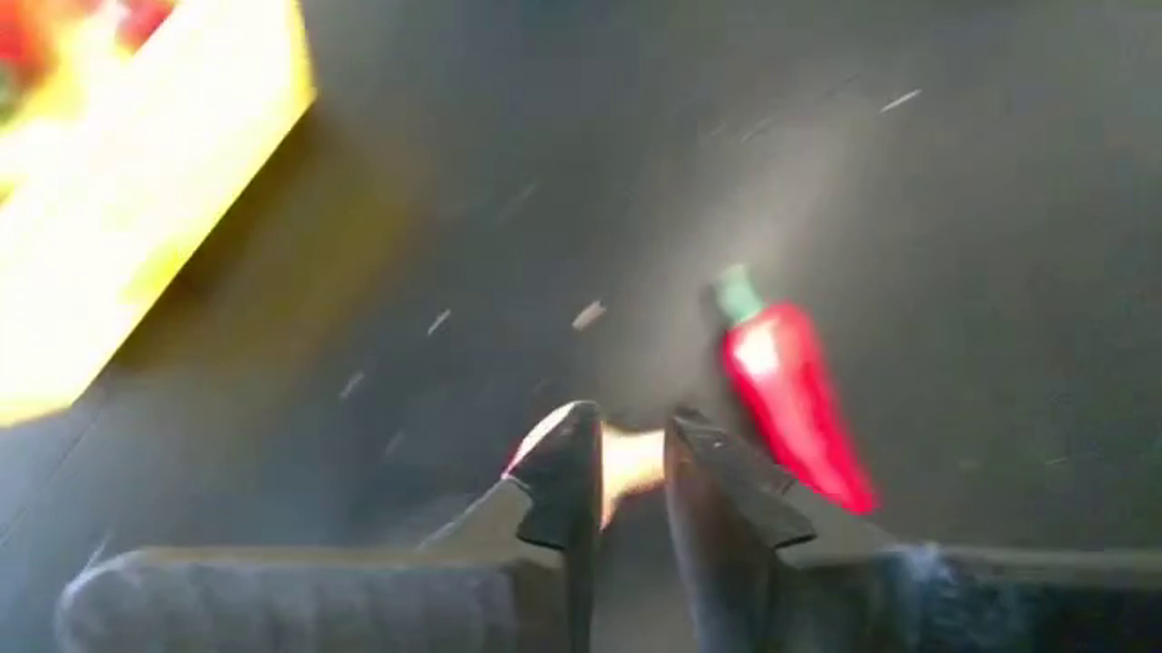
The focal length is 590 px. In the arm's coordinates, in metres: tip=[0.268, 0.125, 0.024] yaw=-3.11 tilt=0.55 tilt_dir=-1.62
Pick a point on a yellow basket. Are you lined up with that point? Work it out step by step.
Yellow basket: pixel (111, 214)
Spot straight below the gripper: (623, 437)
Error right in the image ≈ -0.095 m
Error up in the image ≈ 0.039 m
Image right, in the arm's axes = (cos(yaw), sin(yaw)) = (cos(-3.11), sin(-3.11)) = (-1.000, -0.032)
Image up, in the arm's axes = (-sin(yaw), cos(yaw)) = (0.032, -1.000)
Move = error right · image right + error up · image up = -0.095 · (-1.000, -0.032) + 0.039 · (0.032, -1.000) = (0.096, -0.036) m
New position = tip + move = (0.268, 0.125) + (0.096, -0.036) = (0.364, 0.089) m
Length of the move = √(0.096² + (-0.036)²) = 0.103 m
Lined up (within 0.02 m)? 0.103 ≥ 0.02, so no
